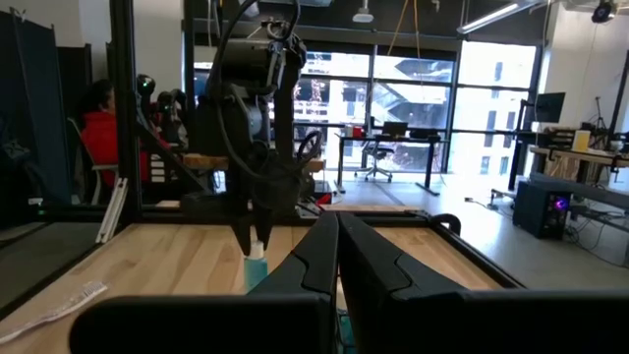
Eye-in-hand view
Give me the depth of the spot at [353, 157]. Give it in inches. About 169.2 in.
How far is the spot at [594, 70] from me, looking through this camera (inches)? About 176.6 in.
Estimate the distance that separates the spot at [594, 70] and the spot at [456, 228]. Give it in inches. About 213.7 in.
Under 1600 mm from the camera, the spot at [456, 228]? Yep.
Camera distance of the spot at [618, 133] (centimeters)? About 311.3 cm.
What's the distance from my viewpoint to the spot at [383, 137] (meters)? About 3.986 m.
